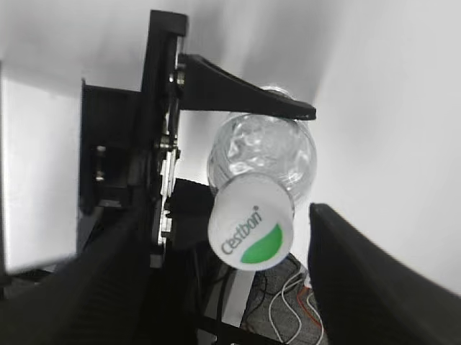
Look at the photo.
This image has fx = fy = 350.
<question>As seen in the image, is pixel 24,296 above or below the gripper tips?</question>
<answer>Below</answer>
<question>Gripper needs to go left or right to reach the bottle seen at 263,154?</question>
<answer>Right</answer>
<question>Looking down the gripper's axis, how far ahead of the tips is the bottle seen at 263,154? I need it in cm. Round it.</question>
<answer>6 centimetres</answer>
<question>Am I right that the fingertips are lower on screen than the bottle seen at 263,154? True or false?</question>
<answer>True</answer>
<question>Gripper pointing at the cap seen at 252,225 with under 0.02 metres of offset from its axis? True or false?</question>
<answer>True</answer>
